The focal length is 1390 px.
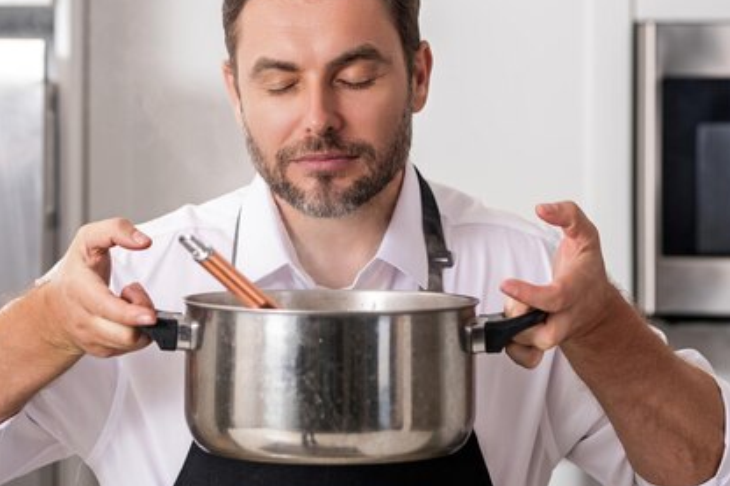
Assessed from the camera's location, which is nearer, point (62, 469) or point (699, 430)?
point (699, 430)

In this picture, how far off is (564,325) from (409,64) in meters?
0.45

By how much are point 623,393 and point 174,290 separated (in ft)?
1.57

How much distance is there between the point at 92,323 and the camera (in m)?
1.04

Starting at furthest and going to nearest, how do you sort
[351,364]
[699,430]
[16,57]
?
[16,57] → [699,430] → [351,364]

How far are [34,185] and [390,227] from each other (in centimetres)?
81

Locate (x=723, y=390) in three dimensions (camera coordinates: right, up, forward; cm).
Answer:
(33, -14, 130)

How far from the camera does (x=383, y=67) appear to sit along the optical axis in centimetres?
131

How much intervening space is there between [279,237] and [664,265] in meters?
1.08

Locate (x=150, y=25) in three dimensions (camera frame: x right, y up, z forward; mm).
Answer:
(-360, 365, 2304)

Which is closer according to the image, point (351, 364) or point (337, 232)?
point (351, 364)

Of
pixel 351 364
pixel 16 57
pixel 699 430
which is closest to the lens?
pixel 351 364

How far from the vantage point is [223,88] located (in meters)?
2.29

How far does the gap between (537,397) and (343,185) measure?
318 millimetres

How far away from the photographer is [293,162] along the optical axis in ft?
4.17

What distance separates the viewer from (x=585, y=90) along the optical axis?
2.31m

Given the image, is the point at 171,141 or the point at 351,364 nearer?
the point at 351,364

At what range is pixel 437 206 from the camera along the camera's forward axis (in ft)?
4.90

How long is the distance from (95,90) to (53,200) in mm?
264

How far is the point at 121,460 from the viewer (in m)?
1.38

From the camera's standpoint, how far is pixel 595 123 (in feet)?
7.54

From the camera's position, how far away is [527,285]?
1.00m

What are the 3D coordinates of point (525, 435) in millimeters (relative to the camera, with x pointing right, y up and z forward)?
(163, -196, 1421)
